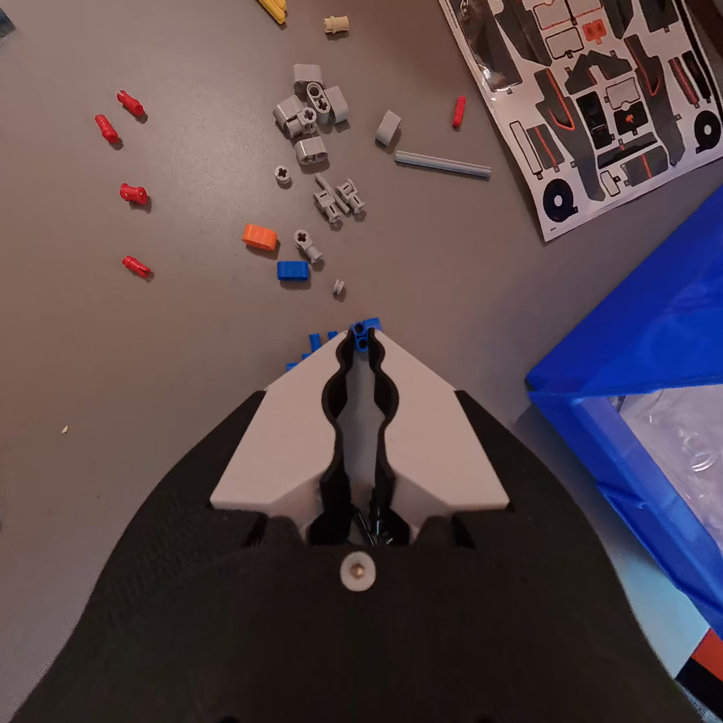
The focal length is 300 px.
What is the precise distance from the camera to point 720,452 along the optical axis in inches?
5.32

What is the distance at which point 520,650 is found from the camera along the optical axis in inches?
1.64

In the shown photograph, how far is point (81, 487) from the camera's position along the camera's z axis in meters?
0.140

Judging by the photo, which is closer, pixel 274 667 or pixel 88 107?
pixel 274 667

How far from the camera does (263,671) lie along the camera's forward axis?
4.0cm

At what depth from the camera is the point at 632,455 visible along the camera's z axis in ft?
0.427

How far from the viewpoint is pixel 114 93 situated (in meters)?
0.141

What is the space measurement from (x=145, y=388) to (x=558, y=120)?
272 mm

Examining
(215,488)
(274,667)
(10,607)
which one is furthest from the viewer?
(10,607)

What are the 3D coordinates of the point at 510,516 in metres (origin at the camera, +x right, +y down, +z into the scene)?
(0.030, 0.031, 0.062)

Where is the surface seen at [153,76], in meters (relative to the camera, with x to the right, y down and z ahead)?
(-0.099, -0.135, 0.144)

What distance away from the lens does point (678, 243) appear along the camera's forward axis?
0.579 feet

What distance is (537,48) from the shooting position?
0.179 meters

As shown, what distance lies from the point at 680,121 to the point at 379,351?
259 millimetres

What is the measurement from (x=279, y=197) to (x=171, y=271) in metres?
0.065

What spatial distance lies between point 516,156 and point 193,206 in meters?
0.177

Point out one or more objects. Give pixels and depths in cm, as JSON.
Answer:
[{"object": "blue bin", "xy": [645, 352], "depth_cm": 11.6}, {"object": "light grey axle connector", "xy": [307, 244], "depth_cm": 14.9}, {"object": "sticker sheet", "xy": [602, 109], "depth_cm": 18.5}, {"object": "blue oval sleeve", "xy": [292, 270], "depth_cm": 14.9}, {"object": "grey table", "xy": [176, 352], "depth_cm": 14.7}, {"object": "orange sleeve", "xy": [260, 236], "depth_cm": 14.6}]

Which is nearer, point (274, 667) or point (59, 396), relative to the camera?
point (274, 667)
